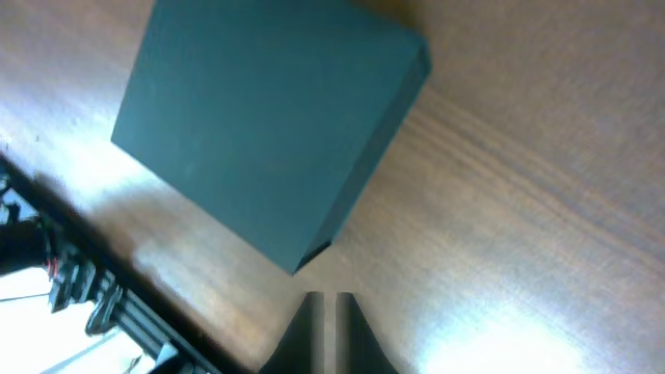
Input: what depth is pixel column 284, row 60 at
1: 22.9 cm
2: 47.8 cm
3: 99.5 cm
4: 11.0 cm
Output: 1: 22.9 cm
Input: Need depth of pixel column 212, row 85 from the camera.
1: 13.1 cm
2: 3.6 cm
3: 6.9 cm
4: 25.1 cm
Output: 4: 25.1 cm
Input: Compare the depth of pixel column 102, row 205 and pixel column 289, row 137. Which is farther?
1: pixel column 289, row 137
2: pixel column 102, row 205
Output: 2: pixel column 102, row 205
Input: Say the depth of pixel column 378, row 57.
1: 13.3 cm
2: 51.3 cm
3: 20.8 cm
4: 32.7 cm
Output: 3: 20.8 cm
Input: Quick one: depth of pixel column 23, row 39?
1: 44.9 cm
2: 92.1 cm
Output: 1: 44.9 cm
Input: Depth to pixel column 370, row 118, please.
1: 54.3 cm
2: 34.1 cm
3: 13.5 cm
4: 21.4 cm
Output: 4: 21.4 cm
